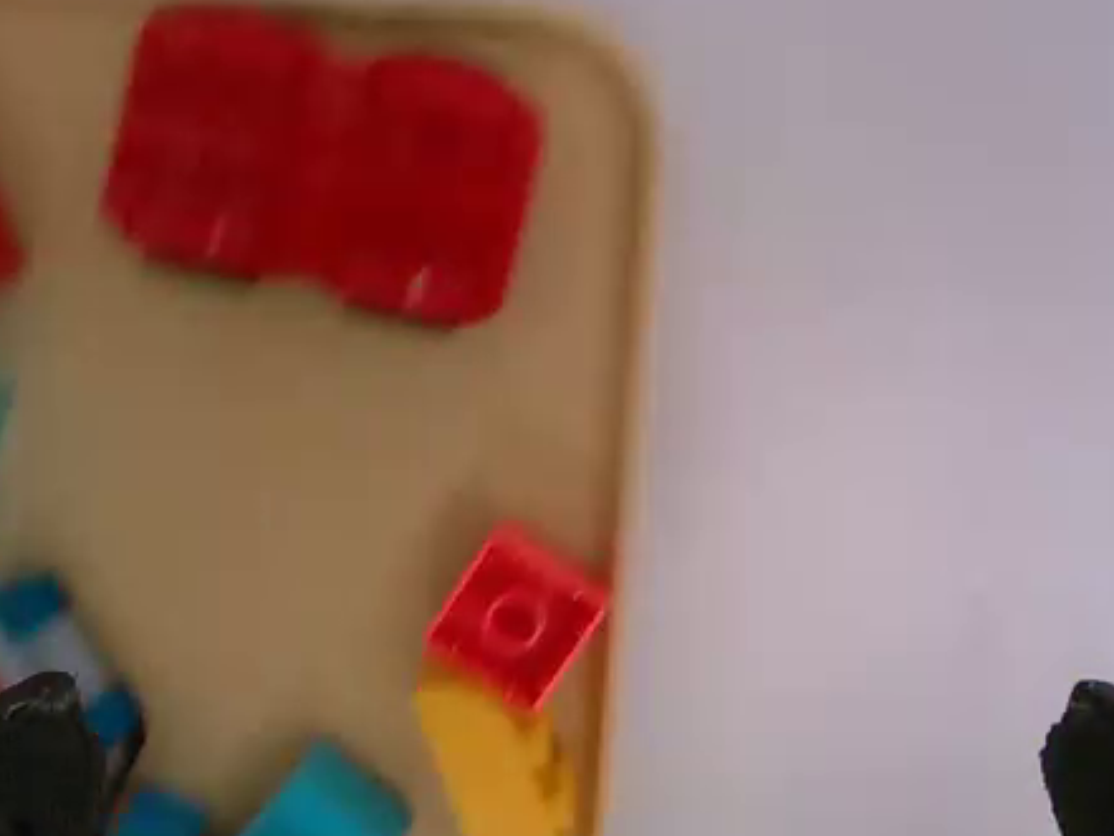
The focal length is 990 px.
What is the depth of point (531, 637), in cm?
23.0
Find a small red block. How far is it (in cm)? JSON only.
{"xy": [519, 617], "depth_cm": 23.1}
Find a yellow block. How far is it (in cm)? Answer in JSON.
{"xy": [491, 804], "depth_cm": 22.2}
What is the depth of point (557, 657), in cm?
23.0
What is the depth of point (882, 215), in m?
0.24
